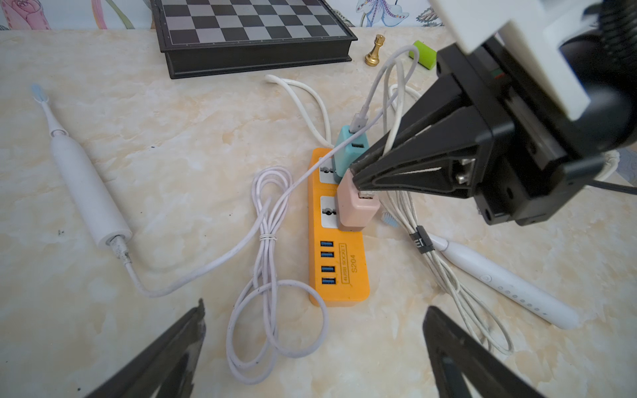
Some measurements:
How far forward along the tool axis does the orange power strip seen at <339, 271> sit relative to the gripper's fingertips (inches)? 3.2 in.
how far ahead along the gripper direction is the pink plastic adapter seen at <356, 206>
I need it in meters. 0.095 m.
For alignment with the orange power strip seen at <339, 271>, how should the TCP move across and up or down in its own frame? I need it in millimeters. 21 mm to the right, 56 mm down.
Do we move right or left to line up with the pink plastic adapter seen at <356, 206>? Right.
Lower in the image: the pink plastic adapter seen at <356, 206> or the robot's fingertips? The robot's fingertips.
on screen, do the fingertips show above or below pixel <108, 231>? Below.
